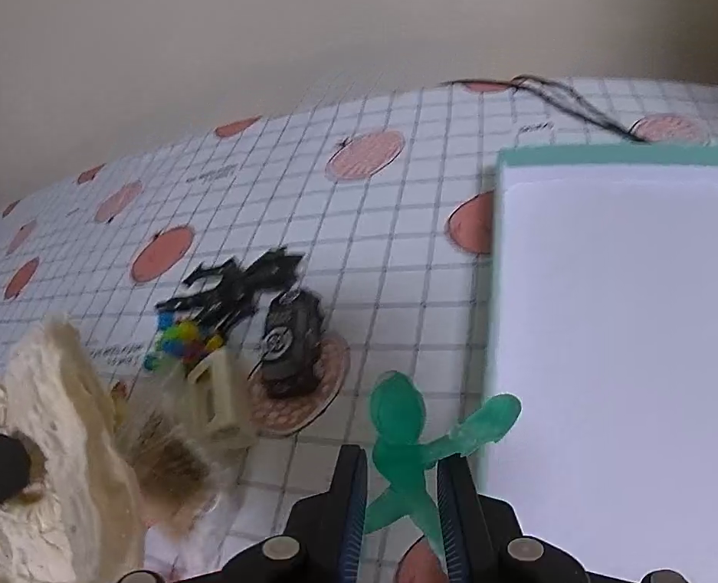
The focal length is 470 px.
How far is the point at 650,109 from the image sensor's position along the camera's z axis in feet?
1.086

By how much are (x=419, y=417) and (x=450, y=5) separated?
1.539ft

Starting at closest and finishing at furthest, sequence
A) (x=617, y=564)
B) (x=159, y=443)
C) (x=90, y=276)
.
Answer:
(x=617, y=564)
(x=159, y=443)
(x=90, y=276)

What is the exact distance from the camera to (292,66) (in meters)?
0.526

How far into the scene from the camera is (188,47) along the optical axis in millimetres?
525

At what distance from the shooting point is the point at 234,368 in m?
0.259

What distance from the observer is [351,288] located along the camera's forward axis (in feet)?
0.986

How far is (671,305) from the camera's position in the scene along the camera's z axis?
21.5 cm

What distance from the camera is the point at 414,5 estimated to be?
438 millimetres

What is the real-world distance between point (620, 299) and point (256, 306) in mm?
223

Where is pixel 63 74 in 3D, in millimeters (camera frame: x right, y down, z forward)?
(-468, -350, 578)

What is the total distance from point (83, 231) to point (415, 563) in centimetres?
52.4

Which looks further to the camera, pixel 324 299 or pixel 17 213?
pixel 17 213

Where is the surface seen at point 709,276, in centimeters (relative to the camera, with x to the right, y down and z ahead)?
(19.9, -1.4, 21.6)

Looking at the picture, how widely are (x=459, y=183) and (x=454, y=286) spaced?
0.321ft

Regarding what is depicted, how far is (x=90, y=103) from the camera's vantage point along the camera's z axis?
620 millimetres

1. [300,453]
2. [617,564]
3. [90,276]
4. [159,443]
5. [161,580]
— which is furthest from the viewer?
[90,276]

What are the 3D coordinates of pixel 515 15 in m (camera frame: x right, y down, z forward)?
(0.156, -0.296, 0.417)

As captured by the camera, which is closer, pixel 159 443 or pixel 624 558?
pixel 624 558

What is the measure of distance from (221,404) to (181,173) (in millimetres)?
346

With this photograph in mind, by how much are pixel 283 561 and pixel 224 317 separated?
24.5 centimetres

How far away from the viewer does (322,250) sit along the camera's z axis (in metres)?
0.332

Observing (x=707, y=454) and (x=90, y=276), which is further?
(x=90, y=276)
